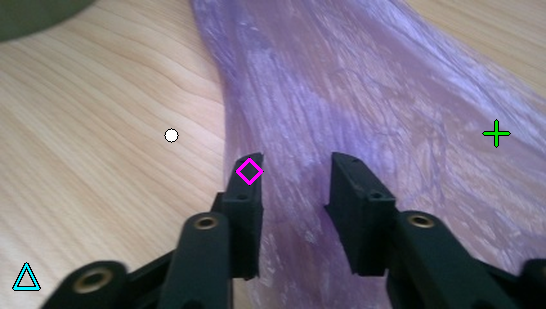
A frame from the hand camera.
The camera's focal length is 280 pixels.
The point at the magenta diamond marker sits nine centimetres from the camera.
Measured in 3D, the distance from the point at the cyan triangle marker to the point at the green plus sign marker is twenty-five centimetres.
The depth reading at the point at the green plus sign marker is seventeen centimetres.
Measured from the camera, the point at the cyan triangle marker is eleven centimetres away.
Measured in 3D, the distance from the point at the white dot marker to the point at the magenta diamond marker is seven centimetres.
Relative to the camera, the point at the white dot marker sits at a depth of fourteen centimetres.
